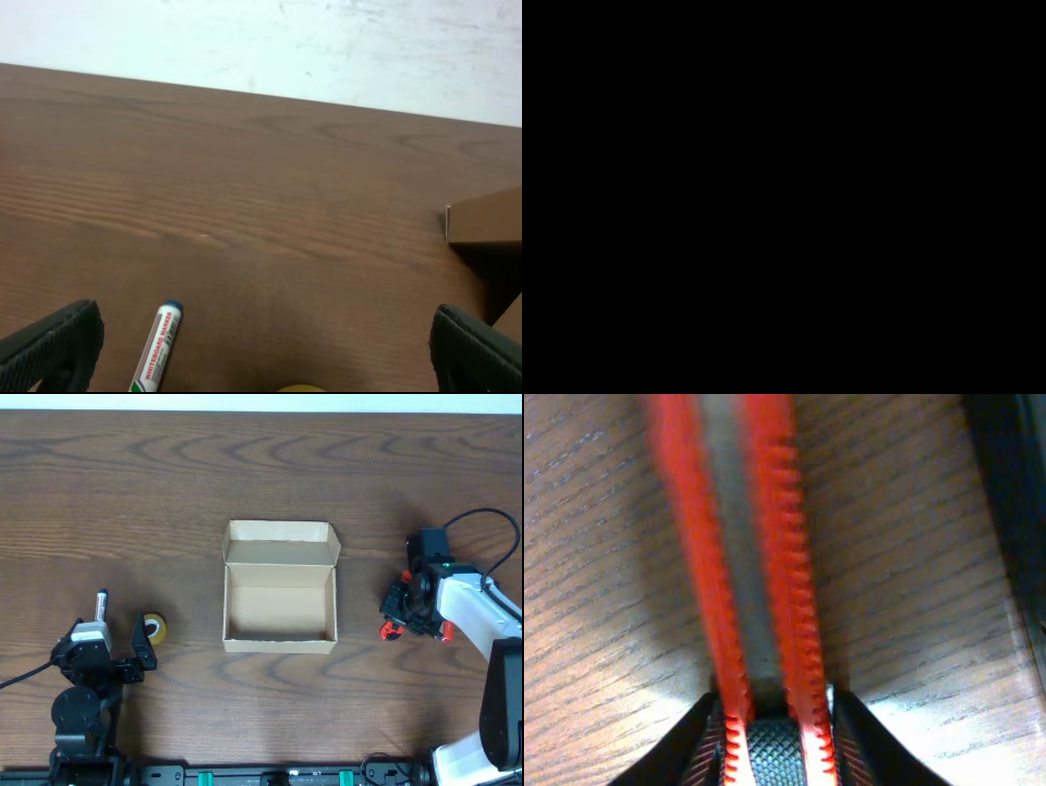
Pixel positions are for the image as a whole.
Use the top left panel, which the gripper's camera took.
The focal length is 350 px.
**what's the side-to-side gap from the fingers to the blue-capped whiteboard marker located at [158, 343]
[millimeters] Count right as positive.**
-67

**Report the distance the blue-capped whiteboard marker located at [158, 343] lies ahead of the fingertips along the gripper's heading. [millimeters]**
88

